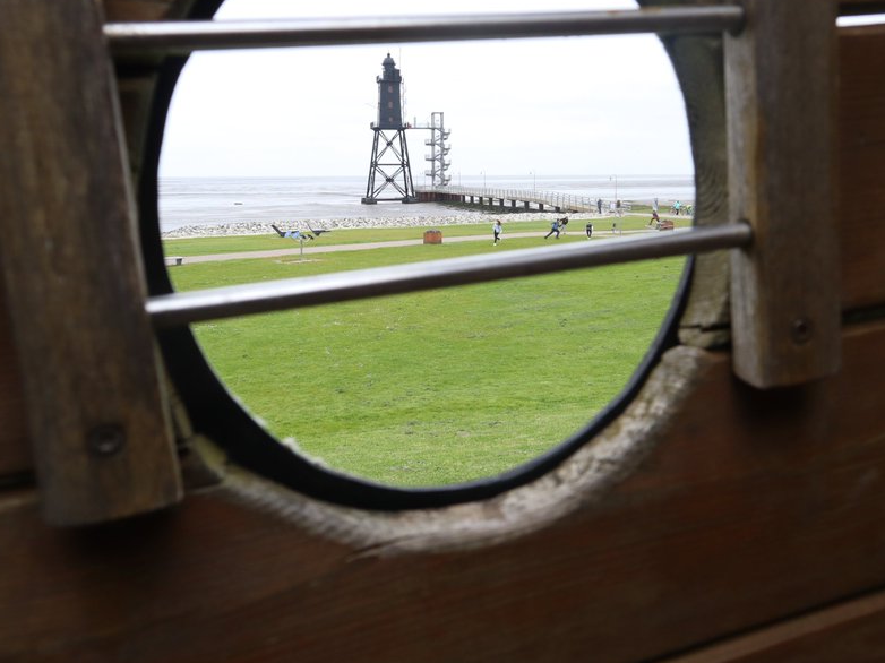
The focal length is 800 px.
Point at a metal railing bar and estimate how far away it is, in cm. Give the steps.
Position in the image: (419, 27)
Endpoints: (109, 37), (739, 16)
Size in the image = sqrt((739 - 109)^2 + (37 - 16)^2) = 630 px
Physical size ≈ 38.6 cm
Distance = focal length * physical size / size in the image = 800 * 38.6 / 630 = 49.0 cm
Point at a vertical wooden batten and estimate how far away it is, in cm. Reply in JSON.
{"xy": [59, 191], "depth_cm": 42.4}
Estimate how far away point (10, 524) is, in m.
0.465
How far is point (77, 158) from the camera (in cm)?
42.6
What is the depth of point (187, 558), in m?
0.498
